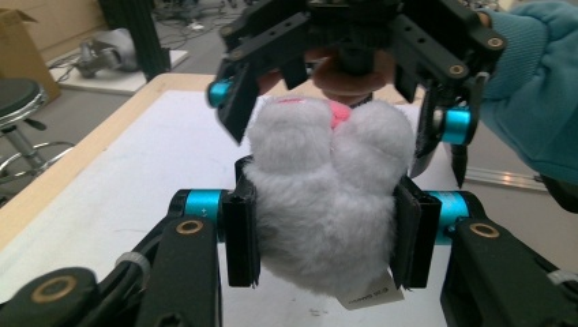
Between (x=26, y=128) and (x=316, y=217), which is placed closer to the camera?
(x=316, y=217)

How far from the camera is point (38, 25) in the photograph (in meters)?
2.286

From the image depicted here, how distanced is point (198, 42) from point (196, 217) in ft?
9.613

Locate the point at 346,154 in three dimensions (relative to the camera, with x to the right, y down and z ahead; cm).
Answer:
(1.6, -0.2, 8.4)

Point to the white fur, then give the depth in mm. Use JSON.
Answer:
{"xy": [321, 205], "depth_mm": 82}

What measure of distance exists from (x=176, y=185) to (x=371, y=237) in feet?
1.147

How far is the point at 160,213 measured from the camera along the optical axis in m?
0.353

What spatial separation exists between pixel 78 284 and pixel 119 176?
400mm

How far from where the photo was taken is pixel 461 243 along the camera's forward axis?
6.7cm

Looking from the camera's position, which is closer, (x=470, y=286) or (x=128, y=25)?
(x=470, y=286)

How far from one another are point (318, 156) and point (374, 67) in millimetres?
137

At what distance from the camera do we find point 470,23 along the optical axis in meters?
0.146

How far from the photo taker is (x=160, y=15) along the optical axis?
3.223 metres

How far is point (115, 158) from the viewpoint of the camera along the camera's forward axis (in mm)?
432

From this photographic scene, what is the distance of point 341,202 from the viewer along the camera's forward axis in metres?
0.082

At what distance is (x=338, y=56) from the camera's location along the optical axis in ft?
0.656

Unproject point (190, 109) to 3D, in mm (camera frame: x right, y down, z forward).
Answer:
(-178, -97, 532)

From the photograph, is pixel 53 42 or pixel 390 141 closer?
pixel 390 141
